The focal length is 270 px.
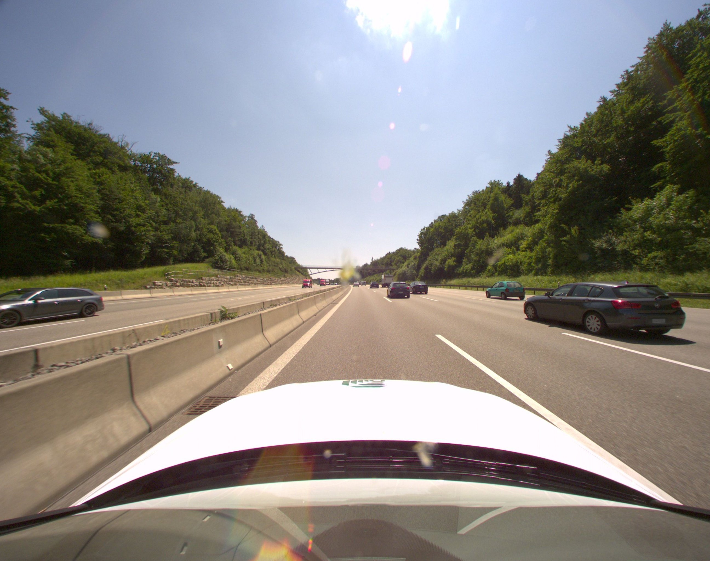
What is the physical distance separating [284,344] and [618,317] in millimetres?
8177

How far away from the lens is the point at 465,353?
17.9ft

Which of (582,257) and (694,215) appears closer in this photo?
(694,215)

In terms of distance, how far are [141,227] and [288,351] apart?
4587cm

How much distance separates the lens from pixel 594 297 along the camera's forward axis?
7339mm

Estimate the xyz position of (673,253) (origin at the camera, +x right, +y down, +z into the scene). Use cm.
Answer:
(2458, -199, 2080)

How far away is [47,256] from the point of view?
2888 cm

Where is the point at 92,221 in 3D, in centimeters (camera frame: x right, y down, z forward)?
(-3166, -673, 3140)

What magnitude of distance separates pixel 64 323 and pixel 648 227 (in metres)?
39.7

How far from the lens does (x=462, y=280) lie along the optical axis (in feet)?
184

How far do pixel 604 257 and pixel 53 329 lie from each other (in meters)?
38.8

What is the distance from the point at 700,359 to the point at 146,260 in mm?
59416

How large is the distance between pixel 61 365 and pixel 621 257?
35.0m

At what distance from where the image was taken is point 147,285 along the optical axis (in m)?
33.4

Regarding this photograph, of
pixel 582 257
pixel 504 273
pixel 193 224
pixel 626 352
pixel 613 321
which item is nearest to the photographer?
pixel 626 352

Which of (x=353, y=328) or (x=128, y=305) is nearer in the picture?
(x=353, y=328)

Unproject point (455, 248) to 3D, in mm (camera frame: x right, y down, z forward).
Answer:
(25584, -8048, 71001)

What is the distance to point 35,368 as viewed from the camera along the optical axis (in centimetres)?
305

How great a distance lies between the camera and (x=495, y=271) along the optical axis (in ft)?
152

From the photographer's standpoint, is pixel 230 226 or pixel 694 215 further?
pixel 230 226

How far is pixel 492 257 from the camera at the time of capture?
51.9m

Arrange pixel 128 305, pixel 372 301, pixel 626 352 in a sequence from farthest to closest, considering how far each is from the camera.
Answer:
pixel 372 301, pixel 128 305, pixel 626 352

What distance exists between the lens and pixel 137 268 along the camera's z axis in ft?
143
